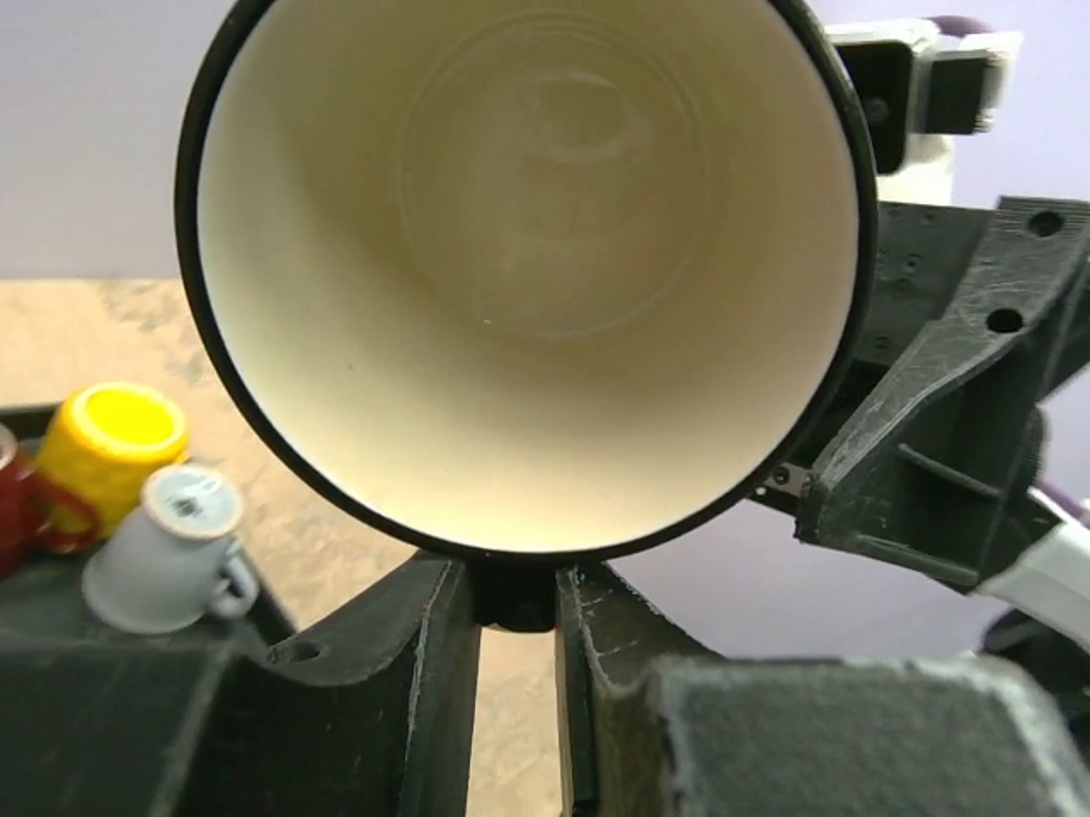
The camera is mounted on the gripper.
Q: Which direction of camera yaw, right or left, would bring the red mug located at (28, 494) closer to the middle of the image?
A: left
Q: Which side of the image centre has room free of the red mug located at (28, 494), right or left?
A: right
